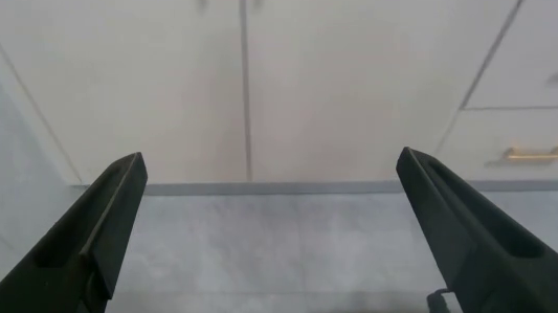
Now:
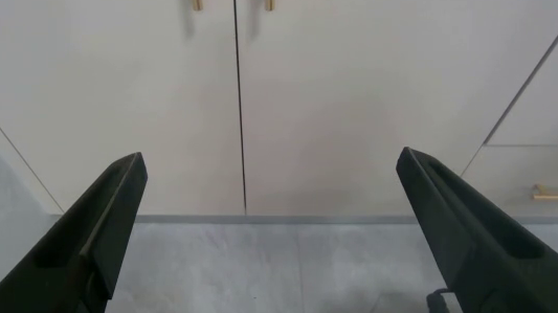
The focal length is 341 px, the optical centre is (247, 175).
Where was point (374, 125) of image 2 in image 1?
[363, 89]
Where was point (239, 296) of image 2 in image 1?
[244, 258]
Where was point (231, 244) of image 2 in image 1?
[236, 213]
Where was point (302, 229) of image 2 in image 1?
[301, 199]
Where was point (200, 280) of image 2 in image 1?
[208, 244]
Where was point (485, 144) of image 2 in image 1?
[462, 108]
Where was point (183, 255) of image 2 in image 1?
[192, 223]
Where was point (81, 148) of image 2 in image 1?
[102, 116]
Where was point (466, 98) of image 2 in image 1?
[443, 63]
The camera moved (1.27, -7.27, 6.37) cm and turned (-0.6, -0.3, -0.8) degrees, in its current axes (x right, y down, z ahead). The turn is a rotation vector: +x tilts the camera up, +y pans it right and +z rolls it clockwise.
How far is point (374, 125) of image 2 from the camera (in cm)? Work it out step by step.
Match in image 1: (363, 89)
Lens distortion: small
Without the rotation = (363, 89) rotated by (0.6, 0.3, 0.8) degrees = (367, 87)
Shift in y = 87 - 125 = -38 px
Pixels from centre = 87 - 175 = -88 px
Depth = (focal length × move down - pixels from centre × move ahead) / shift = (341 × (-7.27) - (-88) × 6.37) / (-38) = (-2479.07 - (-560.56)) / (-38) = -1918.51 / (-38) = 50.5 cm
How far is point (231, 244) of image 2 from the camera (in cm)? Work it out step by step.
Match in image 1: (236, 213)
Lens distortion: small
Without the rotation = (236, 213) rotated by (0.6, 0.3, 0.8) degrees = (237, 209)
Shift in y = 209 - 244 = -35 px
Pixels from centre = 209 - 175 = 34 px
Depth = (focal length × move down - pixels from centre × move ahead) / shift = (341 × (-7.27) - 34 × 6.37) / (-35) = (-2479.07 - 216.58) / (-35) = -2695.65 / (-35) = 77.0 cm
